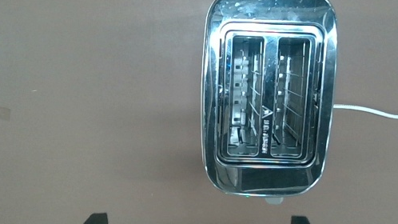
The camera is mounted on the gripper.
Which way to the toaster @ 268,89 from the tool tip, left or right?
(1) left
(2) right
2
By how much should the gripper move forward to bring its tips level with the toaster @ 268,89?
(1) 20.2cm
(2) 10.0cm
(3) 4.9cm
1
